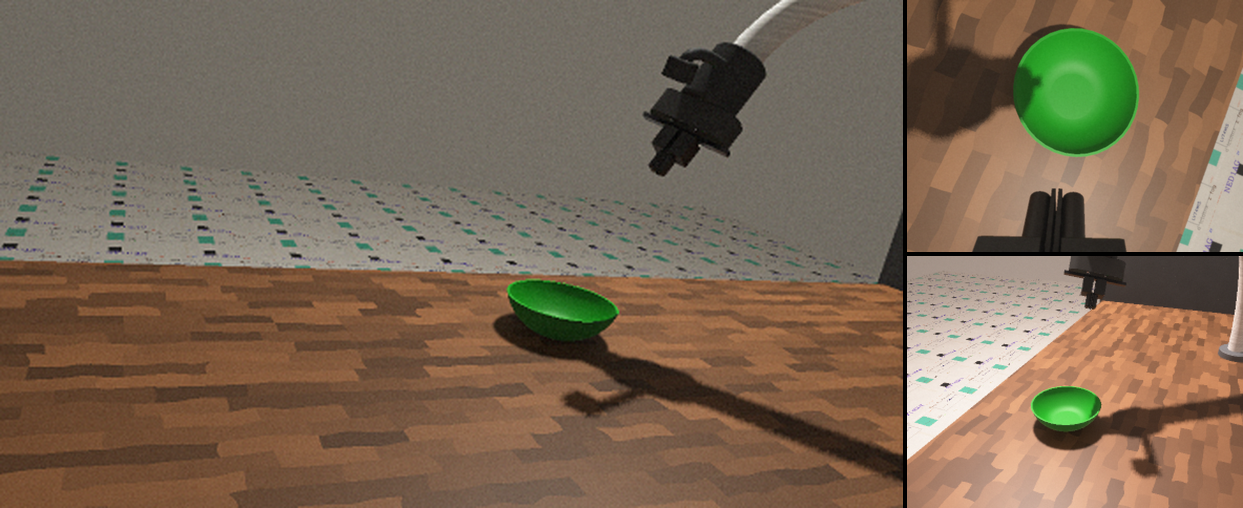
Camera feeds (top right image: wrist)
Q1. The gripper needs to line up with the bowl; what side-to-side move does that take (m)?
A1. 0.007 meters to the right

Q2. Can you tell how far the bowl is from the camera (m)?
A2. approximately 0.324 meters

